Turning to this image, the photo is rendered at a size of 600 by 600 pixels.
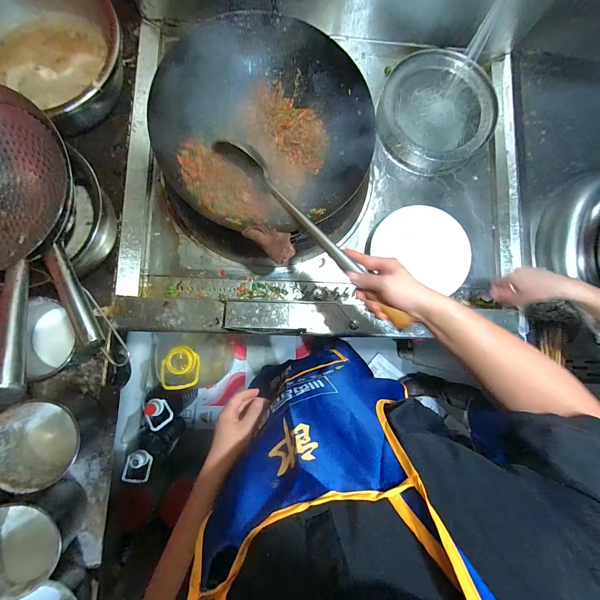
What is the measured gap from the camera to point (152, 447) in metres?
1.088

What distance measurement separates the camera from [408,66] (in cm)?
72.7

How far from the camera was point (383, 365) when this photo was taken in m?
1.445

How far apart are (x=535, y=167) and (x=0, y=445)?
1440 mm

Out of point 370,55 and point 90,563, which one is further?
point 370,55

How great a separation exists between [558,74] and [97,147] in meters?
1.208

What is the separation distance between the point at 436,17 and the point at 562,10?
0.938 ft

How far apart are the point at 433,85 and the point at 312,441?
874 millimetres

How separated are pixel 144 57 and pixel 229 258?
555 millimetres

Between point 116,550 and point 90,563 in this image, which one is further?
point 116,550

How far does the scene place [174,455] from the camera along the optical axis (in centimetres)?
128.0

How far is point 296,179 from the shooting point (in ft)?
2.211

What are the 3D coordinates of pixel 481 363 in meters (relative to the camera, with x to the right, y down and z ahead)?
(0.249, 0.088, 0.387)

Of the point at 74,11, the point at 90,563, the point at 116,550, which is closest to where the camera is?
the point at 90,563

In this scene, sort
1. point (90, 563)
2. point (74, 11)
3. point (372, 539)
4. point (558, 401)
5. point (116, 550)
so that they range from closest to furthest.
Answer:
point (372, 539) → point (558, 401) → point (90, 563) → point (74, 11) → point (116, 550)

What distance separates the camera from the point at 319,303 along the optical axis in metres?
0.672

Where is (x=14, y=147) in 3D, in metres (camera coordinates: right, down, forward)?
(-0.531, -0.283, 0.526)

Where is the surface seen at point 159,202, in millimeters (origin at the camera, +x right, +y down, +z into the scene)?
(-373, -258, 749)

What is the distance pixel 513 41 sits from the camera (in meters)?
0.744

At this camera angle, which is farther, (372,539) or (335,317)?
(335,317)

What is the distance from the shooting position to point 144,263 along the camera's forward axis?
69.9 cm

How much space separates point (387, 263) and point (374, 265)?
0.020 m

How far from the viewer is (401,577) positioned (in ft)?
0.618
